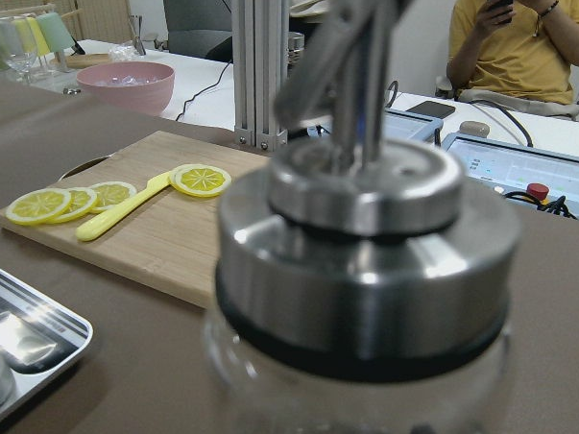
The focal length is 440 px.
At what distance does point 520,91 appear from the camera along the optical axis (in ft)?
5.077

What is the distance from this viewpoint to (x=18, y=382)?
260 millimetres

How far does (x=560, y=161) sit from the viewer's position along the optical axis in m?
0.759

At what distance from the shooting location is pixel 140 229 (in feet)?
1.323

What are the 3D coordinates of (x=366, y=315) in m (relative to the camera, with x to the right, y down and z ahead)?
(0.035, 0.045, 0.200)

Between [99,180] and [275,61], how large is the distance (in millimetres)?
240

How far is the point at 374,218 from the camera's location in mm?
212

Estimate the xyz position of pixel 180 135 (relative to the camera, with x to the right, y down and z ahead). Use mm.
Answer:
(-144, -107, 586)

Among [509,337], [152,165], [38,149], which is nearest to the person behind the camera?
[509,337]

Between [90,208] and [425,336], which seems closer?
[425,336]

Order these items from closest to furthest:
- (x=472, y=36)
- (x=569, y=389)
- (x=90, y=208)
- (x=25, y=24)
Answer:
1. (x=569, y=389)
2. (x=90, y=208)
3. (x=25, y=24)
4. (x=472, y=36)

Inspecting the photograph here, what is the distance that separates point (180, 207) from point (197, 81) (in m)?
0.880

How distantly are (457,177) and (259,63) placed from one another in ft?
1.127

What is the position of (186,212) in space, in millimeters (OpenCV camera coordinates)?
(-99, -4, 430)

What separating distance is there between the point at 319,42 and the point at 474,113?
3.139 ft

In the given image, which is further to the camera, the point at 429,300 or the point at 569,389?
the point at 569,389

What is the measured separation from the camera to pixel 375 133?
8.48 inches

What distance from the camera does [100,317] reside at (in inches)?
13.20

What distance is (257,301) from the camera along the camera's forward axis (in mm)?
214

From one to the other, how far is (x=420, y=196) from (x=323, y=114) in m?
0.063

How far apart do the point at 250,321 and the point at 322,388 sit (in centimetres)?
4.7

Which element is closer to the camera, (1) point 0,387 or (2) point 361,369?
(2) point 361,369

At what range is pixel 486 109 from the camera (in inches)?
41.83
